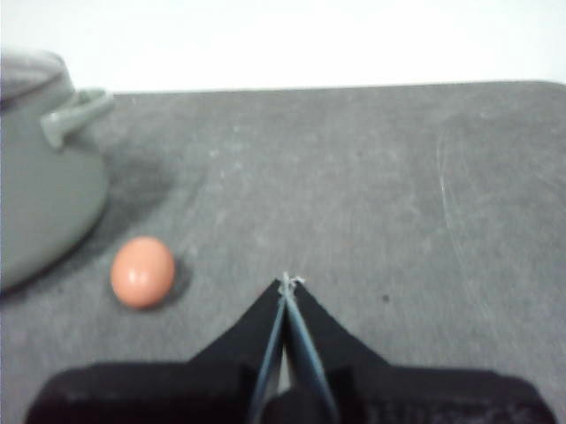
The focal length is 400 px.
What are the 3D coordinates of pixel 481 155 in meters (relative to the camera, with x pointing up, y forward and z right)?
(0.065, 0.474, 0.226)

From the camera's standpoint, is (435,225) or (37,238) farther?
(435,225)

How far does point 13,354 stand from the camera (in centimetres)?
26.0

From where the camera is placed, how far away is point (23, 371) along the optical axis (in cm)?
24.9

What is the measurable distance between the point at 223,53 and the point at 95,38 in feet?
0.72

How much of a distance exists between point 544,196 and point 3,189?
0.46 meters

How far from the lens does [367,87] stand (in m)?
0.72

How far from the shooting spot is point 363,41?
673mm

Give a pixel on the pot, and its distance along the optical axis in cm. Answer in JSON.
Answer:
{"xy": [45, 168], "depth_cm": 28.9}

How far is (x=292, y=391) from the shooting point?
89 millimetres

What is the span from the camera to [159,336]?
269 millimetres

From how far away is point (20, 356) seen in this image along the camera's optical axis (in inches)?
10.17

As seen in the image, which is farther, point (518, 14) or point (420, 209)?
point (518, 14)

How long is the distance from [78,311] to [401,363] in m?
0.23

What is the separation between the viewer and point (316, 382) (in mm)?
82

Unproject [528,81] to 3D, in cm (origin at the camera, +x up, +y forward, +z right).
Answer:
(22.9, 70.9, 42.2)

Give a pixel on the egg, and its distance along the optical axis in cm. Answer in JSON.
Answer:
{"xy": [142, 272], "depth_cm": 27.5}

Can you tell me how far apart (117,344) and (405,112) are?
506mm
